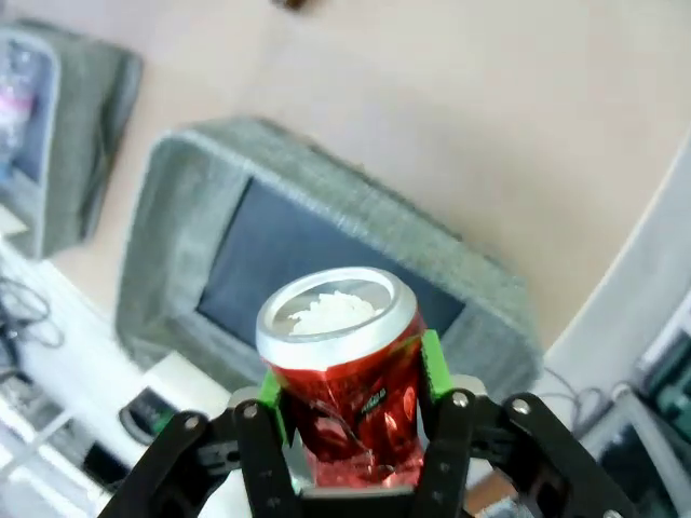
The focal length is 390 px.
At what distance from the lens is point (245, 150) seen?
0.688 feet

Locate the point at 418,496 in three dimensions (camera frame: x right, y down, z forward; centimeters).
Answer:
(1.4, 4.9, 7.2)

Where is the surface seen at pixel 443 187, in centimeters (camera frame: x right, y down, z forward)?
(6.9, -5.8, 28.2)

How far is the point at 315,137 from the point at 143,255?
16.6cm

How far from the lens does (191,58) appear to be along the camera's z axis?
0.289m

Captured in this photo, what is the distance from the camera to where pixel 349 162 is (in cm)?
29.1

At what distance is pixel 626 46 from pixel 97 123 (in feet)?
1.473

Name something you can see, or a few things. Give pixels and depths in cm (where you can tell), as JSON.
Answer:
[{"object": "red can", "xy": [343, 372], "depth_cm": 10.7}, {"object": "grey basket", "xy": [314, 178]}]

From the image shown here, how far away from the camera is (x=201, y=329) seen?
1.185 ft

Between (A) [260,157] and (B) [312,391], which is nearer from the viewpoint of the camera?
(B) [312,391]

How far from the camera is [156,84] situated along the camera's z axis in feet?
0.992

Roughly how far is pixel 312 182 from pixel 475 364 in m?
0.187

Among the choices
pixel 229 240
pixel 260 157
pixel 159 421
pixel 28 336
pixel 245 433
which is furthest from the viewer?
pixel 28 336

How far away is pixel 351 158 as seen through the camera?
29.0 cm

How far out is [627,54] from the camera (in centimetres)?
22.0

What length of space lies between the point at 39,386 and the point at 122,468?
11.90 inches

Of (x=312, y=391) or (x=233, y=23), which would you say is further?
(x=233, y=23)

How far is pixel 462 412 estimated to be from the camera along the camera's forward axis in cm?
9.5
